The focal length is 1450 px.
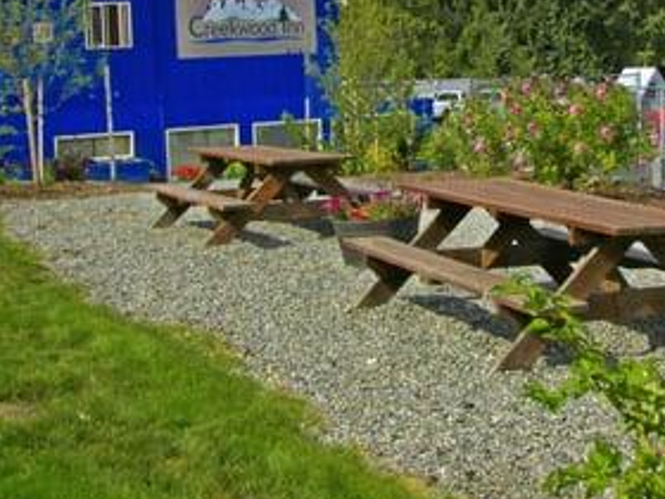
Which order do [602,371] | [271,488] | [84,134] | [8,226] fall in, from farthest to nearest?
1. [84,134]
2. [8,226]
3. [271,488]
4. [602,371]

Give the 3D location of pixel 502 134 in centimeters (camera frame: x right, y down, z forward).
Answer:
(176, -120, 1494)

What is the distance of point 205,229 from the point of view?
508 inches

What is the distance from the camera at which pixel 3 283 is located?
9.87 meters

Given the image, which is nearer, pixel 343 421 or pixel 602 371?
pixel 602 371

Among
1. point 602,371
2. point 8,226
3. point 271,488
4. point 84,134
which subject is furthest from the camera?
point 84,134

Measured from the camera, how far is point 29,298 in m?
9.22

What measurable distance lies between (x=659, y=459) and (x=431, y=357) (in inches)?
152

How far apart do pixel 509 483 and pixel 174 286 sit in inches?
197

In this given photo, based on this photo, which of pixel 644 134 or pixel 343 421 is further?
pixel 644 134

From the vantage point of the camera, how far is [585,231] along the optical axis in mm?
7186

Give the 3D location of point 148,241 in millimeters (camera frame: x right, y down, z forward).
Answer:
(-1508, -68, 12166)

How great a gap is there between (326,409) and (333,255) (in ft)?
14.9

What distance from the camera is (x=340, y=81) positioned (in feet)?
67.4

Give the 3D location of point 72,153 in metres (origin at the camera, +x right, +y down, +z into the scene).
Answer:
(-4.64, -1.73, 26.64)

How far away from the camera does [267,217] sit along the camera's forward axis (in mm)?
11687

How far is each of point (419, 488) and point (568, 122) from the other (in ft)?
29.8

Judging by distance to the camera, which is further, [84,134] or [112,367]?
[84,134]

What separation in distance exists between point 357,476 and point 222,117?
79.1ft

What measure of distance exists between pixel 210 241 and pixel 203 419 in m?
5.67

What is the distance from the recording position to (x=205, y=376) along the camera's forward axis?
688cm

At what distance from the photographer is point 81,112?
27287 mm

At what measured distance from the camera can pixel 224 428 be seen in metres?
5.86
